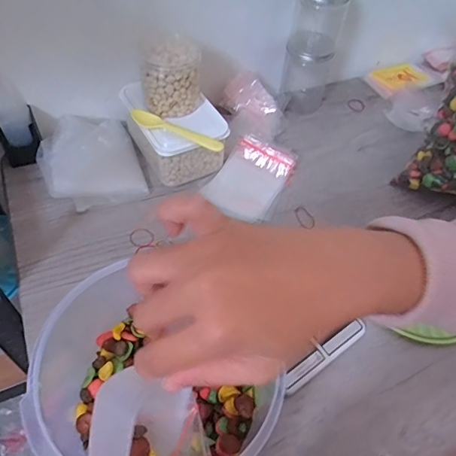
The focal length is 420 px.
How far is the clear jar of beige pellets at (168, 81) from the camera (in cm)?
67.5
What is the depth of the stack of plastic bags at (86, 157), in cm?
71.6
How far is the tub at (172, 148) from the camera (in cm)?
71.3
